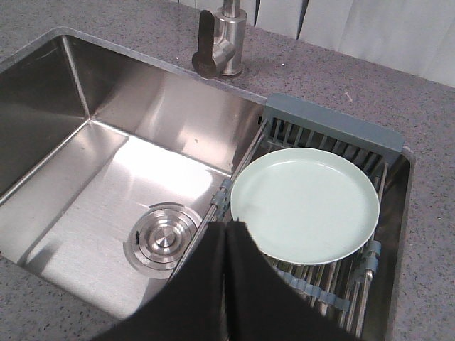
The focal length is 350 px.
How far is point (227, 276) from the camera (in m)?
0.097
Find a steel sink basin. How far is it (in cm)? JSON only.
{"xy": [106, 185], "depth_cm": 64.2}
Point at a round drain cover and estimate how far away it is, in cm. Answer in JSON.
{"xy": [163, 237], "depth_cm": 58.5}
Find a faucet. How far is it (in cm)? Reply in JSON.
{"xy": [221, 42], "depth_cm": 49.0}
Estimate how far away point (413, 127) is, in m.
0.500
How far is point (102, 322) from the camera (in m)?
0.309
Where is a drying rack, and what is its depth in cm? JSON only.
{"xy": [334, 127], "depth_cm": 48.6}
